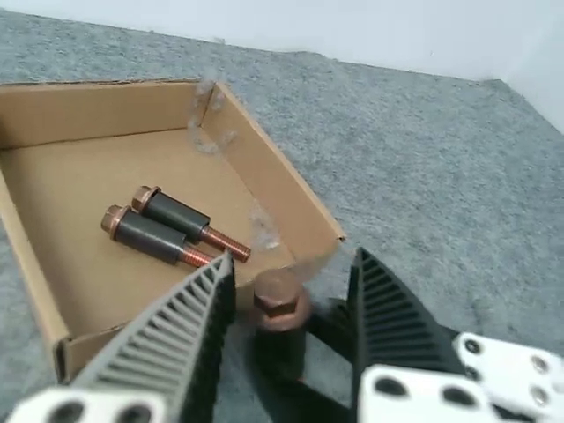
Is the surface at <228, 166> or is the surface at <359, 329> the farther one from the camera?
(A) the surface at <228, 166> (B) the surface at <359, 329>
(A) the surface at <228, 166>
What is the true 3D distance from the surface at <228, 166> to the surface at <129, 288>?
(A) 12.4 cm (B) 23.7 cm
(A) 12.4 cm
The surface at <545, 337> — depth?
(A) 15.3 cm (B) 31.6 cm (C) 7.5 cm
(B) 31.6 cm
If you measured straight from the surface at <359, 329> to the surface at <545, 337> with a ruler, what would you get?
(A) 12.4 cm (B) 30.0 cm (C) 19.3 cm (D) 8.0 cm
(B) 30.0 cm
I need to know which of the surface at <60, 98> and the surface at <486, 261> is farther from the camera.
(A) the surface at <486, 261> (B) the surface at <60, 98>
(A) the surface at <486, 261>
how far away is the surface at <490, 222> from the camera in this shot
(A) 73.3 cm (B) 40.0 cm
(B) 40.0 cm
